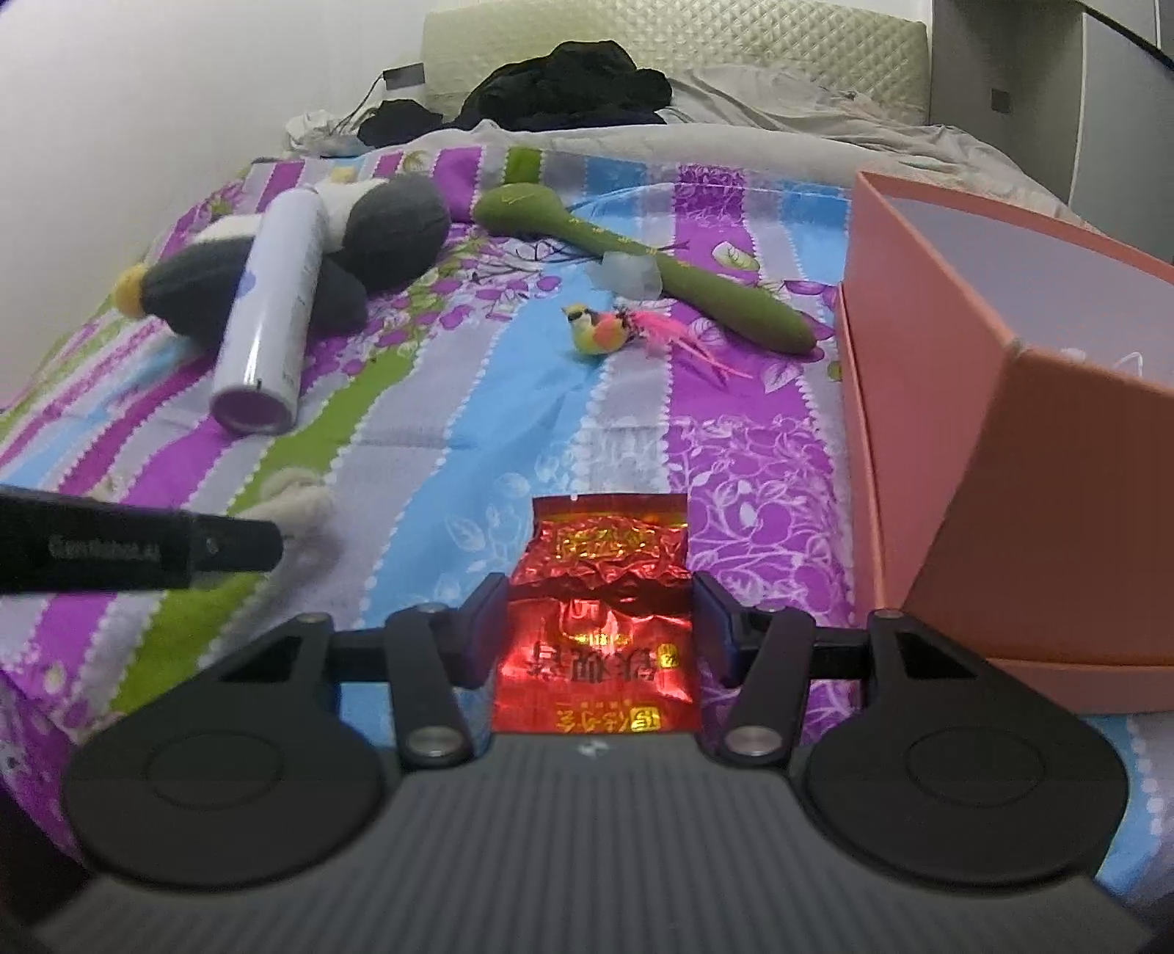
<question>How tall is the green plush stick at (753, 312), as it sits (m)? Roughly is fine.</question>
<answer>Roughly 0.04 meters.</answer>
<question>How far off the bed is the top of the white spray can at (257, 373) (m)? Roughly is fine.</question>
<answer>Roughly 0.11 meters.</answer>
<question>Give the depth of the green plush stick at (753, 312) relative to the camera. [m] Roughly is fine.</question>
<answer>Roughly 0.35 meters.</answer>
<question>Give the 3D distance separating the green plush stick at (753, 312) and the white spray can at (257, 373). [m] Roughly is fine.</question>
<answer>Roughly 0.32 meters.</answer>
